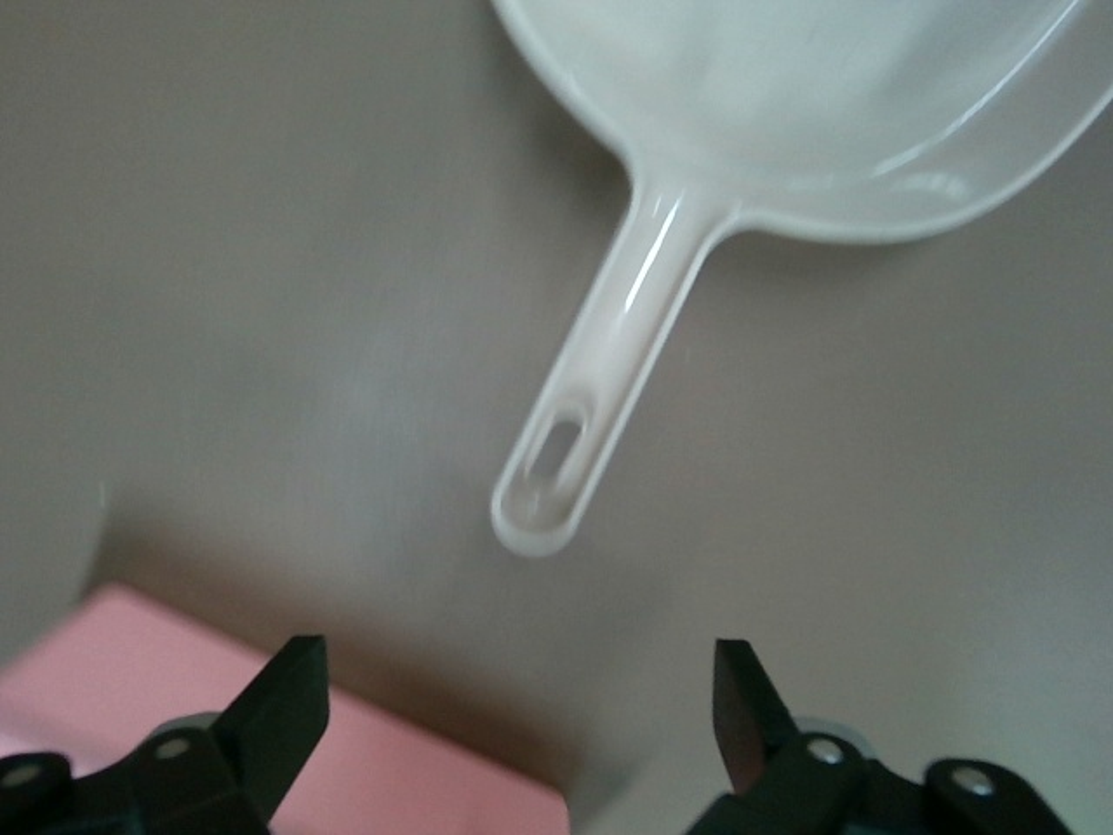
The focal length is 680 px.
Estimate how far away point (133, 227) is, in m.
0.284
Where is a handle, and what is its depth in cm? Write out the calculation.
Location: (666, 235)
Opposite edges: (562, 351), (640, 386)
Apparent span = √((640 − 562)² + (386 − 351)²) = 85 px
Physical span ≈ 3.0 cm
Distance from the camera = focal length × physical span / apparent span = 680 × 3.0 / 85 = 24.0 cm
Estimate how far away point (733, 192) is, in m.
0.246
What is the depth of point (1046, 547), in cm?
33.1
